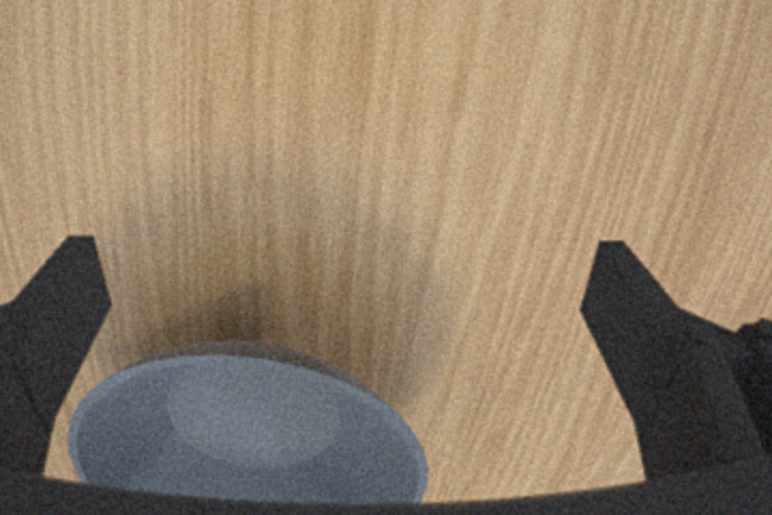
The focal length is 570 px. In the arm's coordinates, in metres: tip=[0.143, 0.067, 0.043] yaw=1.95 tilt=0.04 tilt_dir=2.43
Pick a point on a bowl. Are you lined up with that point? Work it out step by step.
Bowl: pixel (245, 430)
Where the gripper would land: (340, 167)
Offset right in the image ≈ -0.036 m
Offset up in the image ≈ -0.104 m
Image right, in the arm's axes = (cos(yaw), sin(yaw)) = (cos(1.95), sin(1.95)) = (-0.370, 0.929)
Image up, in the arm's axes = (-sin(yaw), cos(yaw)) = (-0.929, -0.370)
Move = offset right * image right + offset up * image up = -0.036 * (-0.370, 0.929) + (-0.104) * (-0.929, -0.370) = (0.110, 0.005) m
New position = tip + move = (0.143, 0.067) + (0.110, 0.005) = (0.253, 0.072) m
Distance to move = sqrt(0.110^2 + 0.005^2) = 0.110 m
Lined up (within 0.02 m)? 0.110 >= 0.02, so no
